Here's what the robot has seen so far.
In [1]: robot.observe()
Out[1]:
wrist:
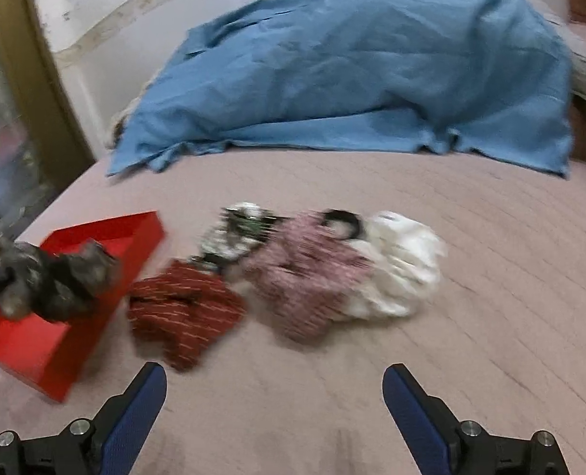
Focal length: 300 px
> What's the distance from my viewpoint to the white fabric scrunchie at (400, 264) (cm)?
18.4
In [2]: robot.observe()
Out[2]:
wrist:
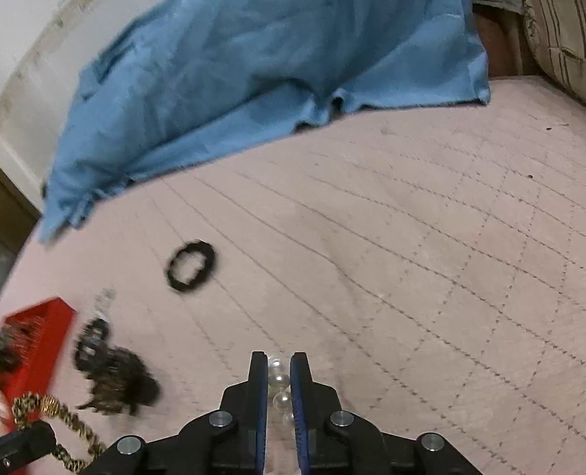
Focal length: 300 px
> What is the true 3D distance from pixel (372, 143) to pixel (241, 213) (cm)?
15.8
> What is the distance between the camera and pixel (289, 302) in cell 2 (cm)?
19.7
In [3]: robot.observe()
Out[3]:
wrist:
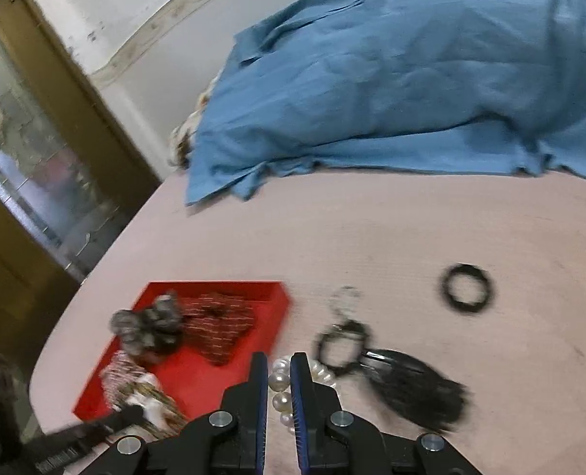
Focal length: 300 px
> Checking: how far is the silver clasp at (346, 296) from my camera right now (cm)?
30.3
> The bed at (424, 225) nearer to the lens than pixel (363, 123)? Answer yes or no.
Yes
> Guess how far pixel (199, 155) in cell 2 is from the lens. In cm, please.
44.7
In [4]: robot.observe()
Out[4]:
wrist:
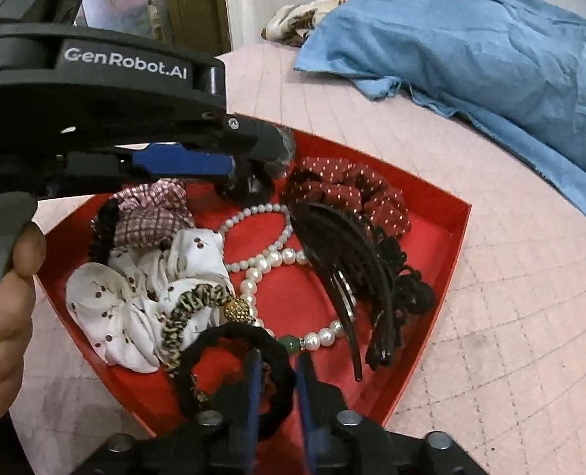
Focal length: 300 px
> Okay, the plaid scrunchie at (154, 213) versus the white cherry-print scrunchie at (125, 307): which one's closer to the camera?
white cherry-print scrunchie
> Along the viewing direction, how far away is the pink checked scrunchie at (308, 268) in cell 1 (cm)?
18.0
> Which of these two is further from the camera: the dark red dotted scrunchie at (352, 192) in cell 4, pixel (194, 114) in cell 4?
dark red dotted scrunchie at (352, 192) in cell 4
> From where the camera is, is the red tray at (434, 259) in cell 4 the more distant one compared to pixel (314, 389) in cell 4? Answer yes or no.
Yes
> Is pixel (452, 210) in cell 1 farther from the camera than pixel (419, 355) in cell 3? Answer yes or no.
Yes
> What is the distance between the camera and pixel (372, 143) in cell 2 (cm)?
29.9
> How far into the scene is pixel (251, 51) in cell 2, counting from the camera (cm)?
36.7
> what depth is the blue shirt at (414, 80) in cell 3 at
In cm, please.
38.9
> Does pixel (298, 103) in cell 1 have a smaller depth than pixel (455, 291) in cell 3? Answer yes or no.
No
